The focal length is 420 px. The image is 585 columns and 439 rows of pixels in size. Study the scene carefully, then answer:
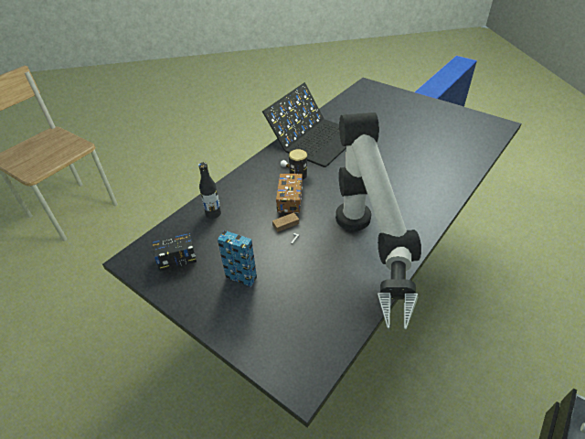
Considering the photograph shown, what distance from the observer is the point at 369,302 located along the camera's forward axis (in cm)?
131.3

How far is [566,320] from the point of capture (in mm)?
2072

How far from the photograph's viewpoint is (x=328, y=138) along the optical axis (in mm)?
1956

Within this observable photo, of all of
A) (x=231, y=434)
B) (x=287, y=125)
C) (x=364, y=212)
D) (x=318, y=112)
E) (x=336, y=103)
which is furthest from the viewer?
(x=336, y=103)

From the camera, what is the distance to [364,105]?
2.191 metres

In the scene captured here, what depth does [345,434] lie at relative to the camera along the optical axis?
1722 millimetres

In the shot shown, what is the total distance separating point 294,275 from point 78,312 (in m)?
1.402

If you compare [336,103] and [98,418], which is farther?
[336,103]

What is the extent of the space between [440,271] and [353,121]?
1318mm

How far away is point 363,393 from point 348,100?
1.443 metres

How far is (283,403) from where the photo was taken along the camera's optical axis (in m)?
1.095

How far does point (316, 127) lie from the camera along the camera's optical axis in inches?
79.81

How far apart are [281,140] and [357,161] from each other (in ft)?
2.070

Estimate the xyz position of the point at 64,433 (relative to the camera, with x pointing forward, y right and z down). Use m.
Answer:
(1.760, -0.948, 0.887)

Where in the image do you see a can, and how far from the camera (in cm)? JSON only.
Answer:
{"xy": [298, 163], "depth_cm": 169.2}

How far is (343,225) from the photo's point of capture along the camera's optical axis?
1536mm

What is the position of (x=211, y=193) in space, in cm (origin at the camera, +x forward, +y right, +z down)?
(152.7, -29.2, -9.4)

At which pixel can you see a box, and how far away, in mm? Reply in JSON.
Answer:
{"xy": [285, 222], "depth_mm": 1544}

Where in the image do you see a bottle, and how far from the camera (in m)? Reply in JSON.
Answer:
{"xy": [208, 193], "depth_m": 1.522}

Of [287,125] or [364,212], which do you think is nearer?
[364,212]
